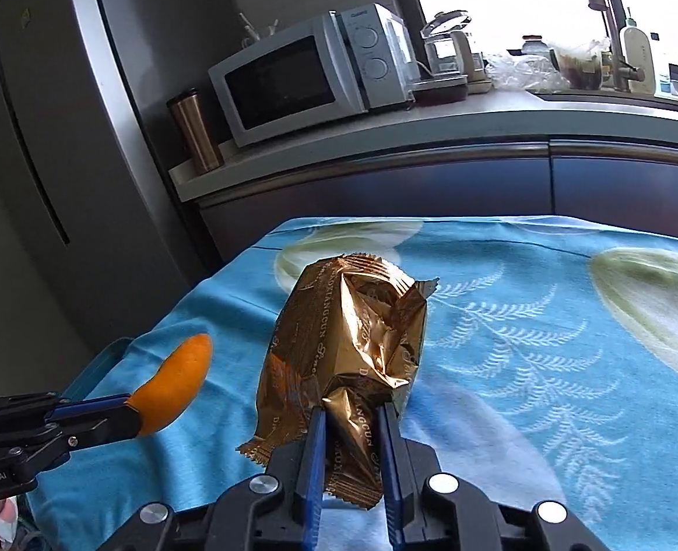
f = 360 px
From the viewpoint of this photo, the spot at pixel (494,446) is 14.8 cm away.
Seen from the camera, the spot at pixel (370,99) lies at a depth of 71.9 cm.
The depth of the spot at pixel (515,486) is 12.6 cm.
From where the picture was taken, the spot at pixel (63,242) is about 92.9 cm away.
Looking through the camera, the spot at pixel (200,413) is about 22.7 cm away.
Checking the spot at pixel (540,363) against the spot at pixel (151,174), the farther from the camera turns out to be the spot at pixel (151,174).
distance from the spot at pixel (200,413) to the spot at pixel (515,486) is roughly 20.6 cm
